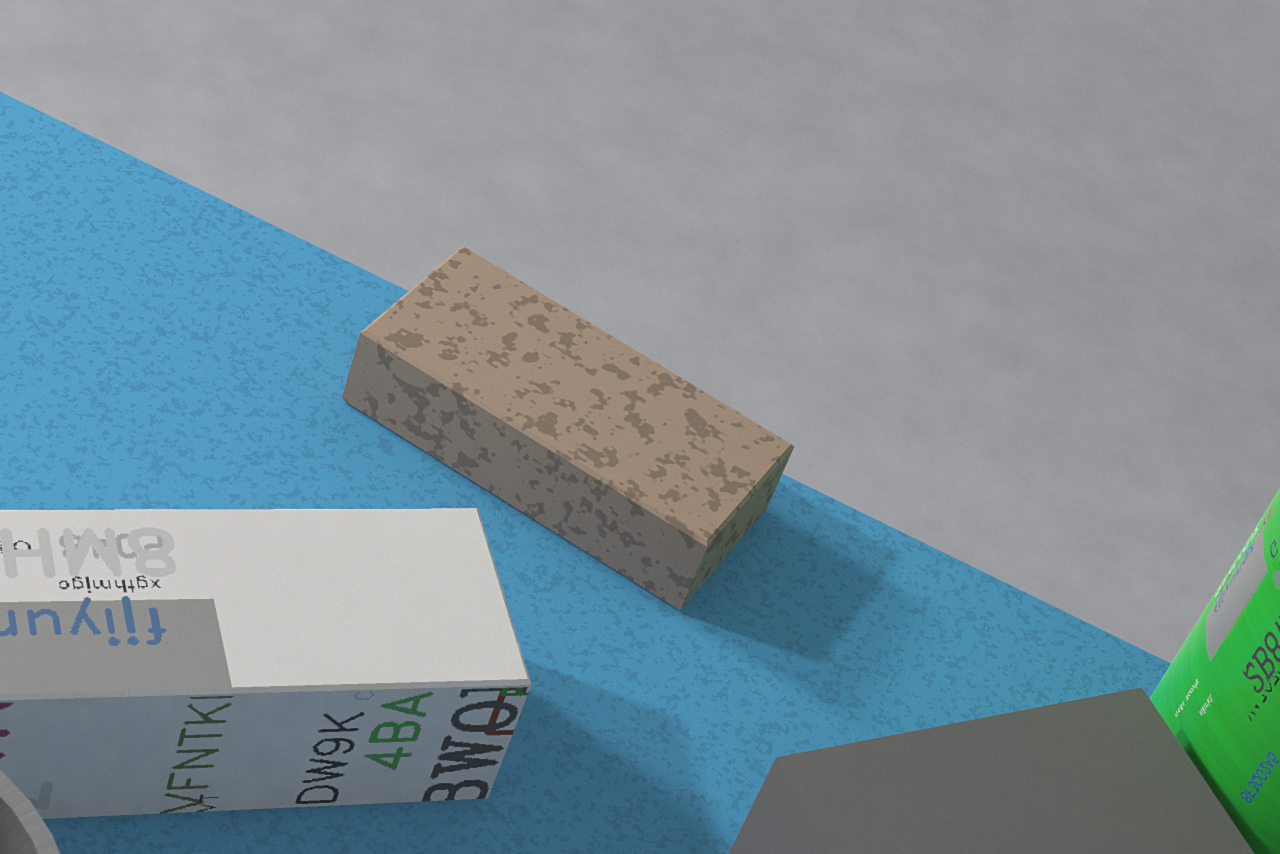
* **distance the box at (567, 424) to pixel (998, 439) (inches):** 58.1
* **pixel (791, 468) compared to the box at (567, 424), nearer:** box at (567, 424)
* **pixel (1175, 705)-to-pixel (998, 439) depth gap (inches):** 59.0
* **estimated 3D distance, pixel (791, 468) to pixel (1115, 717) (inches):** 56.1
* **camera range to pixel (306, 764) (inches):** 19.8
* **pixel (1115, 717) depth value (inches):** 20.1
